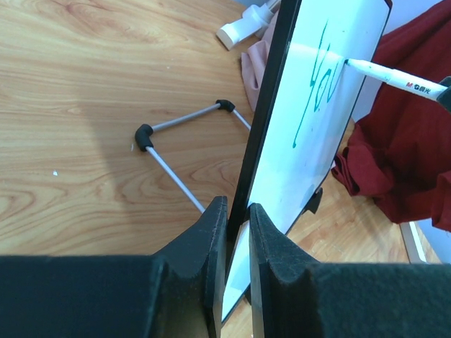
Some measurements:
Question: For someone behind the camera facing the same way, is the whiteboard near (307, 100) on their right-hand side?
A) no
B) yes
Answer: B

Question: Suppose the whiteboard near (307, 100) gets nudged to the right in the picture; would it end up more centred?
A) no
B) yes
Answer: A

